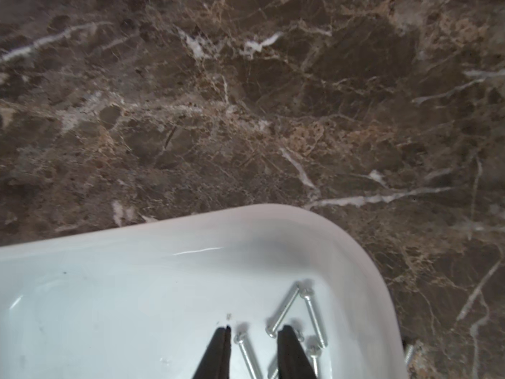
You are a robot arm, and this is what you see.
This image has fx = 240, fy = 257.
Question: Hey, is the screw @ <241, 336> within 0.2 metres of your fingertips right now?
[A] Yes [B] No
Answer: A

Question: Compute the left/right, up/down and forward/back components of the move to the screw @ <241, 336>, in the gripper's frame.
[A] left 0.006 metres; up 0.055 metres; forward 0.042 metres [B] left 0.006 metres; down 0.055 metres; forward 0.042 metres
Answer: B

